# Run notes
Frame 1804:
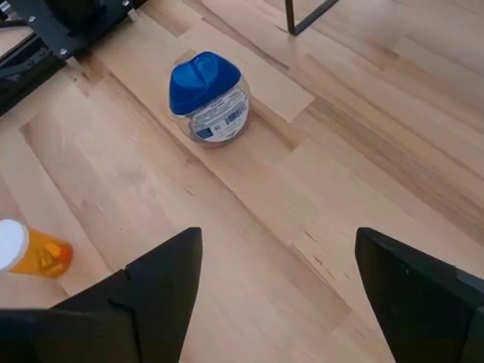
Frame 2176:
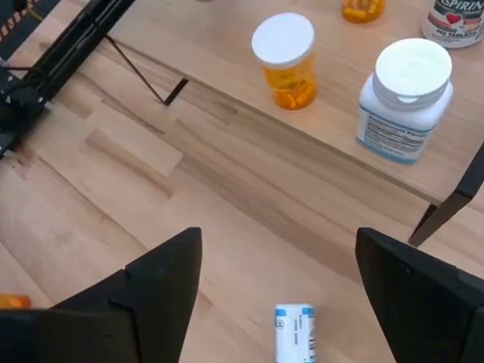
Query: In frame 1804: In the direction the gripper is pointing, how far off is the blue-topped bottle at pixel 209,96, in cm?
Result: approximately 19.2 cm
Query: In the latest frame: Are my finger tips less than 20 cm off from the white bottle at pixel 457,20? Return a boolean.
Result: false
